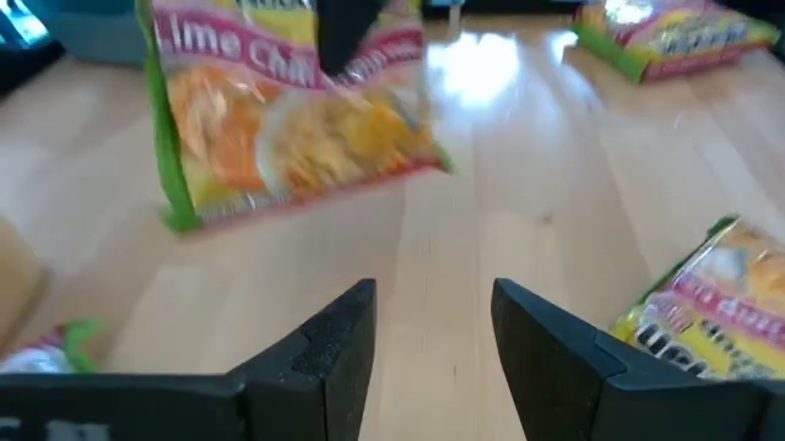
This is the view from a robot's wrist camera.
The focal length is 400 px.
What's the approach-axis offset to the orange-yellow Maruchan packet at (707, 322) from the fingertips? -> roughly 4 cm
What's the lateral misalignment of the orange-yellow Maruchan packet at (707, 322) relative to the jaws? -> right 12 cm
